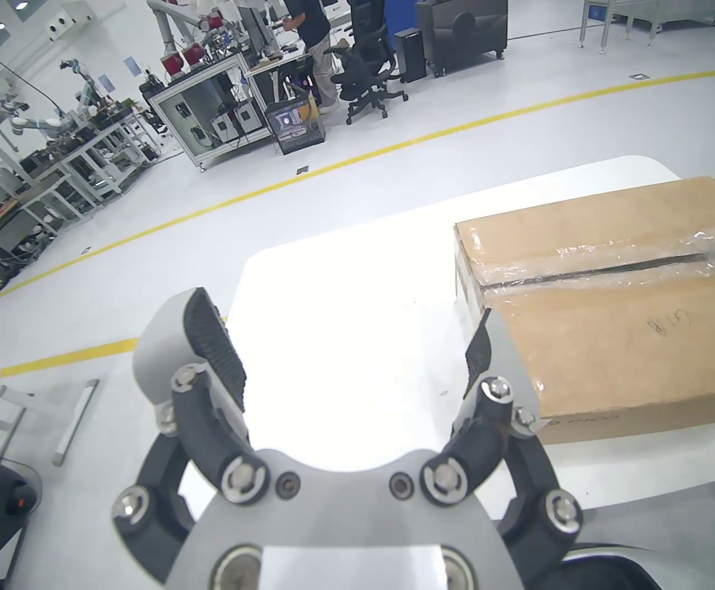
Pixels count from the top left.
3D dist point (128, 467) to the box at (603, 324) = 169.8 cm
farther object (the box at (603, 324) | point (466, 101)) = point (466, 101)
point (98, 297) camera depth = 216.3 cm
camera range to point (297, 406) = 43.4 cm
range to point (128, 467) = 113.6 cm
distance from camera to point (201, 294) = 10.5 cm
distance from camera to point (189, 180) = 326.4 cm
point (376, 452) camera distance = 36.0 cm
